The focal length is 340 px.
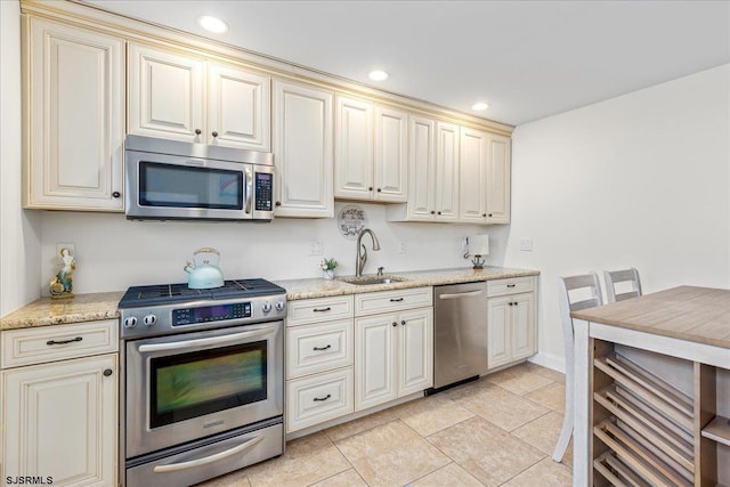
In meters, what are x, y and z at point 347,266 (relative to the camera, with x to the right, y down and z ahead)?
(-0.15, 0.19, 2.90)

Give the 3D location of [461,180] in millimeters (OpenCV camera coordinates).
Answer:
(915, -595, 3232)

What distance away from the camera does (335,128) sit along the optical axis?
2.50 m

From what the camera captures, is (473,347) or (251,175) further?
(473,347)

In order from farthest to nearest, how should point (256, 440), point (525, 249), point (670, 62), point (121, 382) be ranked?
point (525, 249)
point (670, 62)
point (256, 440)
point (121, 382)

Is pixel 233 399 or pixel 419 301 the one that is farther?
pixel 419 301

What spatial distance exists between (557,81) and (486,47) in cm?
83

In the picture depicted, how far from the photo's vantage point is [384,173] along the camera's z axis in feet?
9.04

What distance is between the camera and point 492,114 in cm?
324

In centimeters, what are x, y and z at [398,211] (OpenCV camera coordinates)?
(30, -28, 299)

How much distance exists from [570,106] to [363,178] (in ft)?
6.60

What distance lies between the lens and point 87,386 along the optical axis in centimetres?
151

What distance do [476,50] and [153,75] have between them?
75.1 inches

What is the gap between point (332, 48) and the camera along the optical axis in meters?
2.11

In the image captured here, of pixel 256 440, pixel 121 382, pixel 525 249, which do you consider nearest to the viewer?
pixel 121 382

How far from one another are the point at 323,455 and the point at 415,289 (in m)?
1.22

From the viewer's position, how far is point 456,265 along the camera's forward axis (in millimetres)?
3602

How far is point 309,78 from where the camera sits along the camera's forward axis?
2.38m

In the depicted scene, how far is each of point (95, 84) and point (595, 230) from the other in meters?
3.68

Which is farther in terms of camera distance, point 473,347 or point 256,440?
point 473,347

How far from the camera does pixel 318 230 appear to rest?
2756 mm

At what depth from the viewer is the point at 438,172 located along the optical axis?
10.1ft

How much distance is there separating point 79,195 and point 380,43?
186 cm
